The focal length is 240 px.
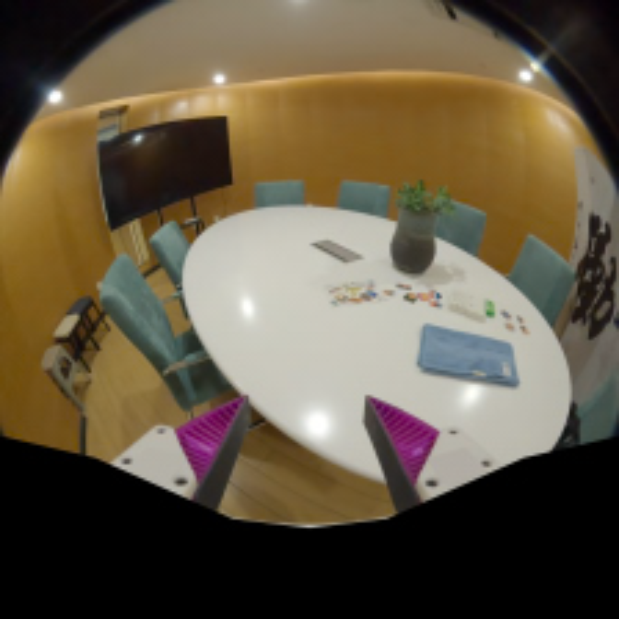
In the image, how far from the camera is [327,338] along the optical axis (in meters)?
0.70

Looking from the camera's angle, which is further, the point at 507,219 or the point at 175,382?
the point at 507,219

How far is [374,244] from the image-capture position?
1.28 m

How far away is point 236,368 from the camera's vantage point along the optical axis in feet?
2.03

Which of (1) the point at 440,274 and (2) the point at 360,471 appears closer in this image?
(2) the point at 360,471

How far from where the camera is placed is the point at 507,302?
792 millimetres

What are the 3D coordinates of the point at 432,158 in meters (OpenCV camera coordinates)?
(1.577, -1.926, 2.358)

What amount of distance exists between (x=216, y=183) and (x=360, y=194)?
192.3cm

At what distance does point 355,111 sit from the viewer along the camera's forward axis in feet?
8.21

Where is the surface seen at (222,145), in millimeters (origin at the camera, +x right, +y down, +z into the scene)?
(-1156, -2163, 2496)

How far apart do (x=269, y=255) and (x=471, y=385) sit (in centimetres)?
105.2

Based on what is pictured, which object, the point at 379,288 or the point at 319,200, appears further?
the point at 319,200

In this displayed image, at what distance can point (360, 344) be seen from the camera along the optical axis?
0.67m

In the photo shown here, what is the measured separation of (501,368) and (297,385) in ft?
1.93

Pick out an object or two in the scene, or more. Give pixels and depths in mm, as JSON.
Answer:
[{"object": "potted plant", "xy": [415, 230], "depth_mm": 866}, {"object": "white round table", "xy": [305, 332], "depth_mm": 723}, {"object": "blue towel", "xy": [460, 352], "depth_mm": 587}, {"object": "black screen", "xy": [161, 167], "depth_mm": 1948}]

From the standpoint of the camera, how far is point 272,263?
3.693ft

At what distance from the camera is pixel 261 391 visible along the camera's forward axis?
1.832 feet

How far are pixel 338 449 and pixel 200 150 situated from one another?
10.573ft
